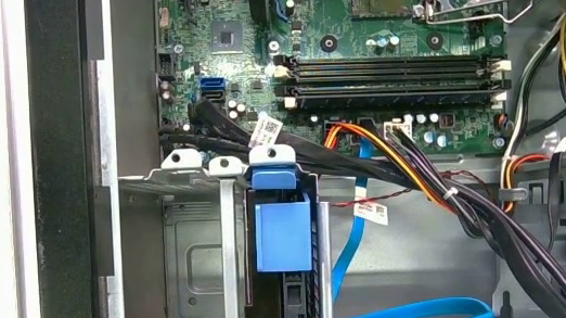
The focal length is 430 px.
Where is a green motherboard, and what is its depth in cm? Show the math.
Pixel: (349, 11)
Opposite edges: (158, 51), (503, 55)
Size in pixels = sqrt((503 - 158)^2 + (55 - 51)^2) = 345 px
True size: about 24.3 cm
Depth = focal length * true size / size in pixels = 430 * 24.3 / 345 = 30.3 cm
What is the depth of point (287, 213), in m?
0.164
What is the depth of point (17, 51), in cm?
31.8
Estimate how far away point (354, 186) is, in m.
0.264
